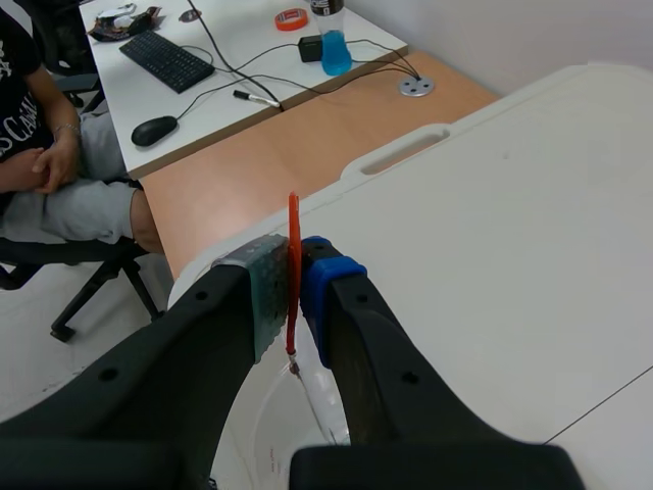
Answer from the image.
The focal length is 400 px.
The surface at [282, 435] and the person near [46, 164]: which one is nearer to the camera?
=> The surface at [282, 435], by the look of it.
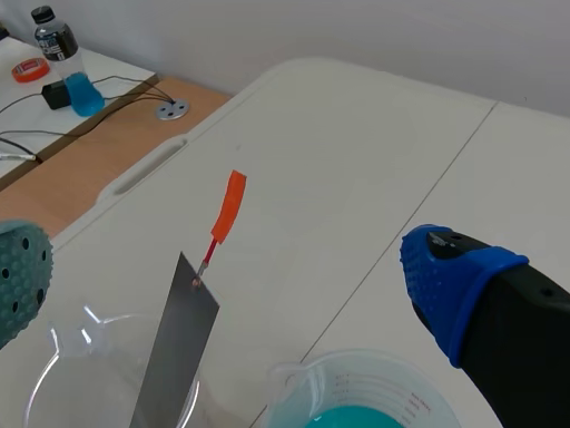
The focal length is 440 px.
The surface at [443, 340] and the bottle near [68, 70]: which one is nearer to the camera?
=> The surface at [443, 340], by the look of it.
